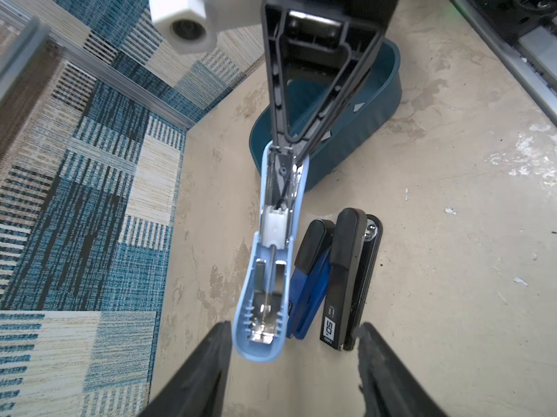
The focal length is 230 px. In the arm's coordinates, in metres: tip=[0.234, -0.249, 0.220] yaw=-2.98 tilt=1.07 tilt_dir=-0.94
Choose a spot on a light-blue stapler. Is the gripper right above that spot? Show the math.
Light-blue stapler: pixel (272, 252)
Going straight down, the gripper lands at: (419, 323)
Error right in the picture: about -0.022 m
Error up in the picture: about 0.037 m
Picture right, in the arm's axes = (cos(yaw), sin(yaw)) = (cos(-2.98), sin(-2.98)) = (-0.987, -0.161)
Picture up, in the arm's axes = (-sin(yaw), cos(yaw)) = (0.161, -0.987)
Move = error right * picture right + error up * picture up = -0.022 * (-0.987, -0.161) + 0.037 * (0.161, -0.987) = (0.028, -0.033) m
Goal = tip + move = (0.234, -0.249) + (0.028, -0.033) = (0.262, -0.282) m
Distance to move = sqrt(0.028^2 + (-0.033)^2) = 0.043 m
Lined up (within 0.02 m)? 0.043 >= 0.02, so no
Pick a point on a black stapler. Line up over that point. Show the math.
Black stapler: pixel (348, 278)
Going straight down, the gripper lands at: (419, 323)
Error right in the picture: about -0.051 m
Error up in the picture: about 0.042 m
Picture right, in the arm's axes = (cos(yaw), sin(yaw)) = (cos(-2.98), sin(-2.98)) = (-0.987, -0.161)
Picture up, in the arm's axes = (-sin(yaw), cos(yaw)) = (0.161, -0.987)
Move = error right * picture right + error up * picture up = -0.051 * (-0.987, -0.161) + 0.042 * (0.161, -0.987) = (0.057, -0.033) m
Goal = tip + move = (0.234, -0.249) + (0.057, -0.033) = (0.291, -0.282) m
Distance to move = sqrt(0.057^2 + (-0.033)^2) = 0.066 m
Lined up already (within 0.02 m)? 0.066 >= 0.02, so no
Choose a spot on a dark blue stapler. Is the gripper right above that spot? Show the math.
Dark blue stapler: pixel (312, 275)
Going straight down, the gripper lands at: (419, 323)
Error right in the picture: about -0.100 m
Error up in the picture: about 0.050 m
Picture right, in the arm's axes = (cos(yaw), sin(yaw)) = (cos(-2.98), sin(-2.98)) = (-0.987, -0.161)
Picture up, in the arm's axes = (-sin(yaw), cos(yaw)) = (0.161, -0.987)
Move = error right * picture right + error up * picture up = -0.100 * (-0.987, -0.161) + 0.050 * (0.161, -0.987) = (0.107, -0.033) m
Goal = tip + move = (0.234, -0.249) + (0.107, -0.033) = (0.341, -0.282) m
Distance to move = sqrt(0.107^2 + (-0.033)^2) = 0.112 m
Lined up (within 0.02 m)? 0.112 >= 0.02, so no
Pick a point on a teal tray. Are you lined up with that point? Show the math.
Teal tray: pixel (395, 72)
Going straight down, the gripper lands at: (419, 323)
Error right in the picture: about 0.044 m, after correcting for the viewing angle (in raw pixels, the point is left of the landing spot)
Error up in the picture: about 0.256 m
Picture right, in the arm's axes = (cos(yaw), sin(yaw)) = (cos(-2.98), sin(-2.98)) = (-0.987, -0.161)
Picture up, in the arm's axes = (-sin(yaw), cos(yaw)) = (0.161, -0.987)
Move = error right * picture right + error up * picture up = 0.044 * (-0.987, -0.161) + 0.256 * (0.161, -0.987) = (-0.002, -0.260) m
Goal = tip + move = (0.234, -0.249) + (-0.002, -0.260) = (0.232, -0.509) m
Distance to move = sqrt((-0.002)^2 + (-0.260)^2) = 0.260 m
Lined up (within 0.02 m)? 0.260 >= 0.02, so no
